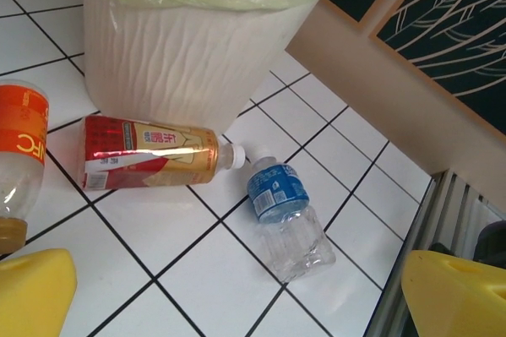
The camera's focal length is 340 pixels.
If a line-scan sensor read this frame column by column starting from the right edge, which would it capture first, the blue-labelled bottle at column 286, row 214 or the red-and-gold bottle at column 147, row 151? the blue-labelled bottle
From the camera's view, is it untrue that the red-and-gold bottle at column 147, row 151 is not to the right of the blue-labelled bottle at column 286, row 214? no
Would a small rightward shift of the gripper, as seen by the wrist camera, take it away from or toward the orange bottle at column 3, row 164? away from
